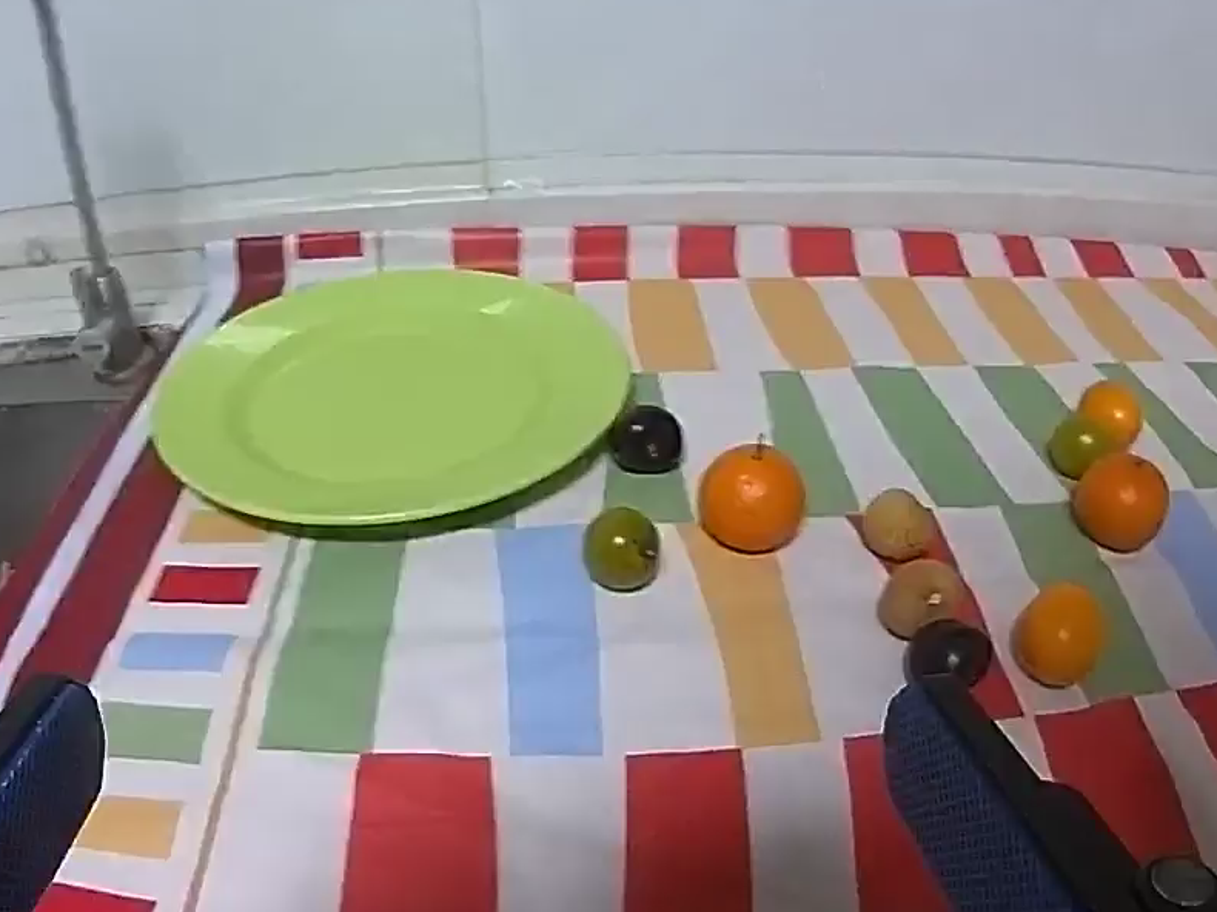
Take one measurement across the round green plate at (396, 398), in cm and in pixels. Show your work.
Physical span: about 21.6 cm
Edges: (156, 441), (624, 356)
Span in pixels = sqrt((624 - 156)^2 + (441 - 356)^2) = 476 px
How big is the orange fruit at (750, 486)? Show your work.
Physical span: about 3.9 cm
Edges: (750, 444), (750, 552)
Span in pixels = 552 - 444 = 108 px
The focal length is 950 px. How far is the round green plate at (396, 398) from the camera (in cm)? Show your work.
Depth = focal length * physical span / span in pixels = 950 * 21.6 / 476 = 43.1 cm
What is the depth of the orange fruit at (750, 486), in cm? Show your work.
Depth = focal length * physical span / span in pixels = 950 * 3.9 / 108 = 34.3 cm
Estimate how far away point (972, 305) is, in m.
0.503
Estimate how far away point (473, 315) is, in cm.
49.5
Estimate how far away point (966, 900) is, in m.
0.080
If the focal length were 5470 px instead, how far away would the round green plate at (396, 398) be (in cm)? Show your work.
Depth = focal length * physical span / span in pixels = 5470 * 21.6 / 476 = 248.2 cm
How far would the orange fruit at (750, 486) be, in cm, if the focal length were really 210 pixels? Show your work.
Depth = focal length * physical span / span in pixels = 210 * 3.9 / 108 = 7.6 cm
